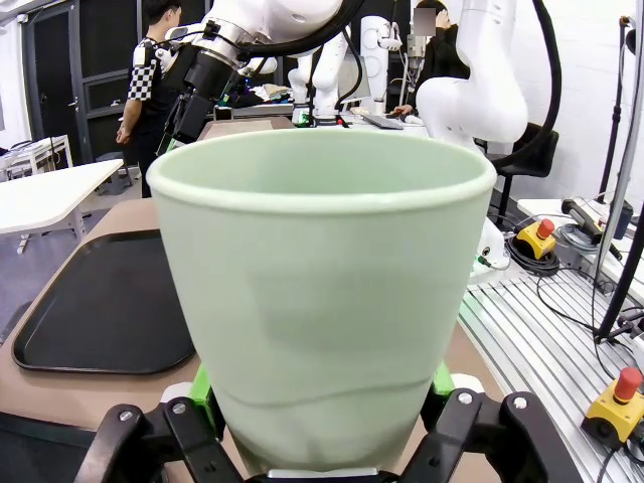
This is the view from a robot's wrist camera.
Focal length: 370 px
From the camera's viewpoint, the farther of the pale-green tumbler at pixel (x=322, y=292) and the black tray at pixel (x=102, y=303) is the black tray.
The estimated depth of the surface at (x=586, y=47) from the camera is 77 in.
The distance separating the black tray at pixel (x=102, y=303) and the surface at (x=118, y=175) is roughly 159 in.
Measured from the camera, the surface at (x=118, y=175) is 148 in away.
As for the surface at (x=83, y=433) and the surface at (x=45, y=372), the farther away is the surface at (x=45, y=372).
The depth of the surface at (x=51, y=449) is 9 in.
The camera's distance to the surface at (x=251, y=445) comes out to 4 in.
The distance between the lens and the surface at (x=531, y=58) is 104 in.
